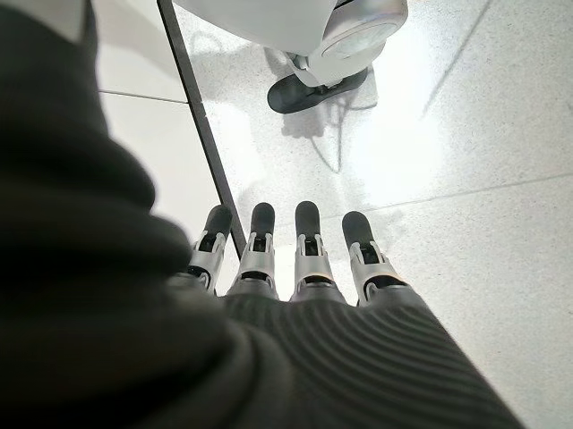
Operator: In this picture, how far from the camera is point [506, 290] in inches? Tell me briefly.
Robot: Its depth is about 19.4 in.
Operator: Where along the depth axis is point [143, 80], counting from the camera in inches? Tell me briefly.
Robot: It's 16.6 in away.
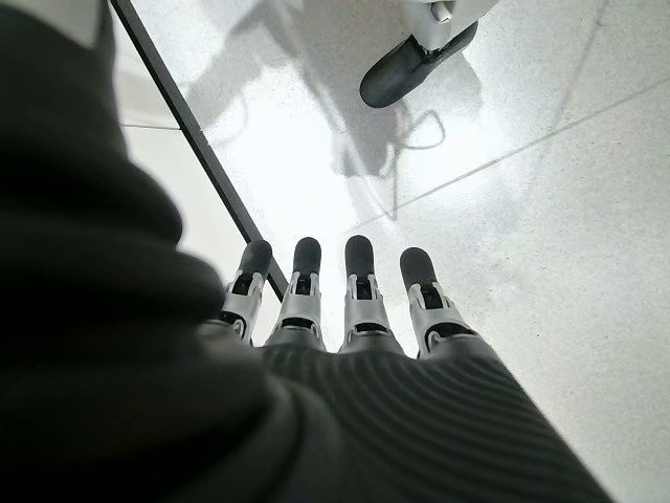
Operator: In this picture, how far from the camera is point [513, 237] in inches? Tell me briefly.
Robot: Its depth is about 19.8 in.
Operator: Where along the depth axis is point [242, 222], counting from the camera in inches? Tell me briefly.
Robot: It's 23.3 in away.
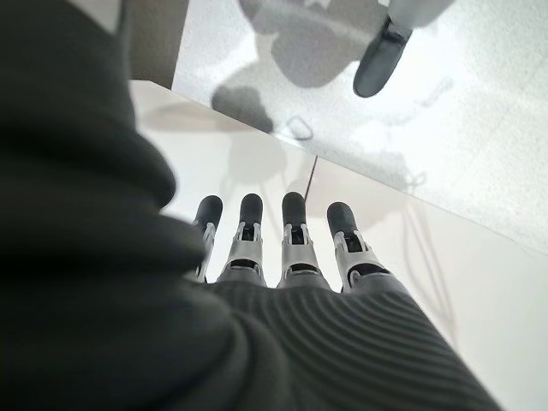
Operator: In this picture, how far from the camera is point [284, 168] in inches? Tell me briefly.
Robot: Its depth is about 17.0 in.
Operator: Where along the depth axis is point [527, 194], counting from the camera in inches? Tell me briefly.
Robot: It's 20.8 in away.
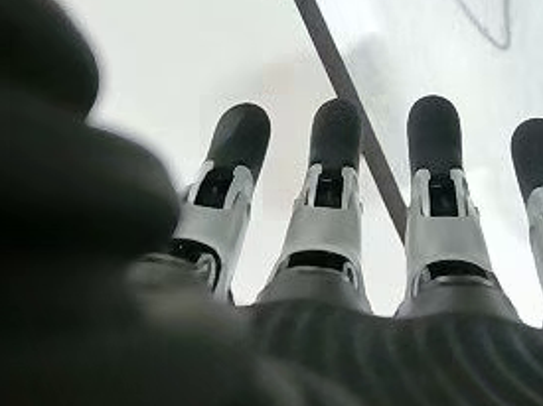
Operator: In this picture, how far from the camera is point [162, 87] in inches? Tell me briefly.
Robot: Its depth is about 14.7 in.
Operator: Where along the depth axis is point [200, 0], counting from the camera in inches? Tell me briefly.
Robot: It's 16.6 in away.
